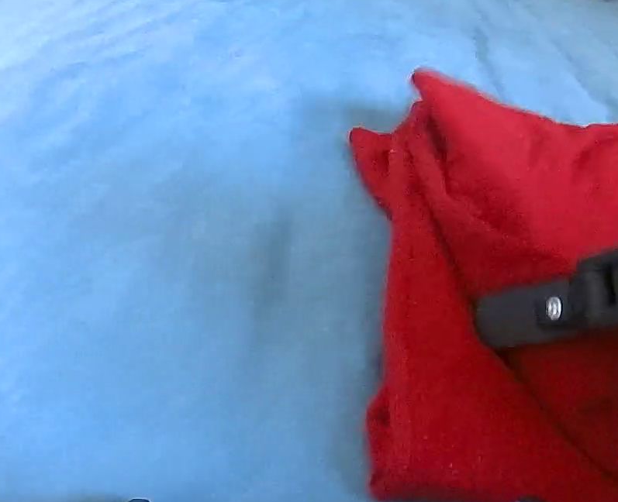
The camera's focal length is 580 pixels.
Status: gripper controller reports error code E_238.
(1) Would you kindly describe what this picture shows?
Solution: A dark gripper finger with a metal screw reaches in from the right over a piece of red fabric lying on a light blue, soft-looking surface.
(2) Which is nearest the camera out of the blue bedspread at 70,225 and pixel 489,335?
Solution: Pixel 489,335
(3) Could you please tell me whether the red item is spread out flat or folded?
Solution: The red item is folded over on itself.
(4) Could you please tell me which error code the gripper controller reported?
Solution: Error code E_238
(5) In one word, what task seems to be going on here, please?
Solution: Folding
(6) What's the straight distance from the blue bedspread at 70,225 over to pixel 69,189? No need to be exact.
Solution: About 3 cm
(7) Which sits further from the lens, pixel 457,484 or pixel 69,189?
Solution: Pixel 69,189
